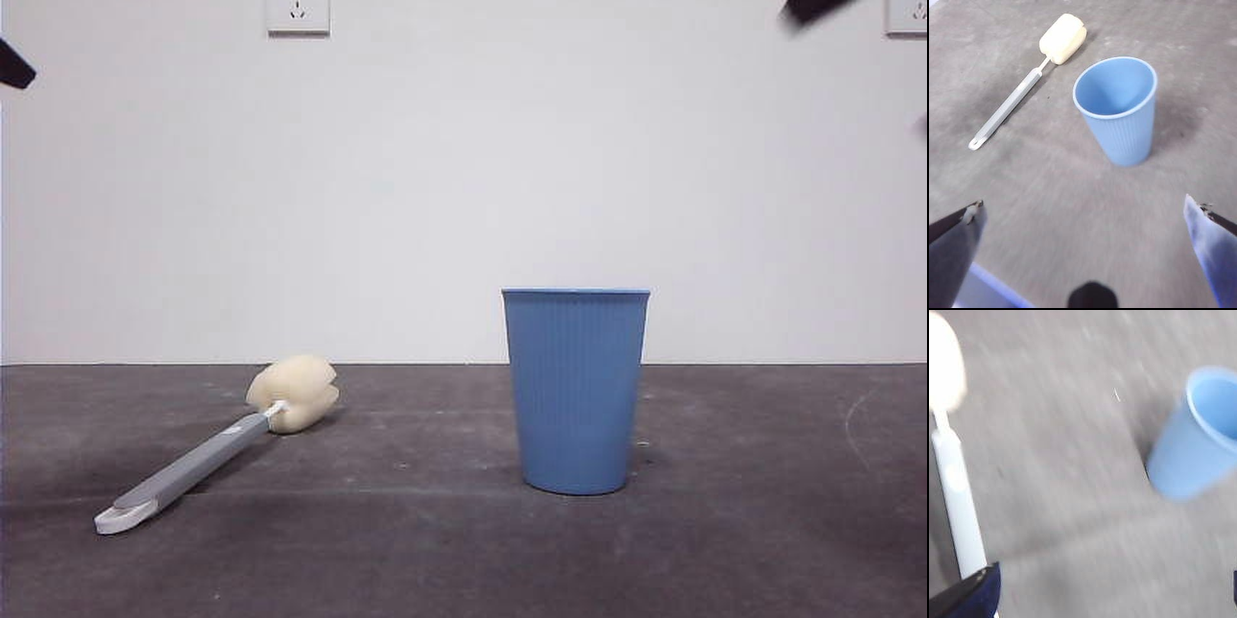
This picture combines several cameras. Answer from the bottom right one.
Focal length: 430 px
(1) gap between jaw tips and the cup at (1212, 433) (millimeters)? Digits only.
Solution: 215
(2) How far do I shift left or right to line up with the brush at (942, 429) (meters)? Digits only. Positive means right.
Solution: -0.142
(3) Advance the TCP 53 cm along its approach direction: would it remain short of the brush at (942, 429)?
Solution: No.
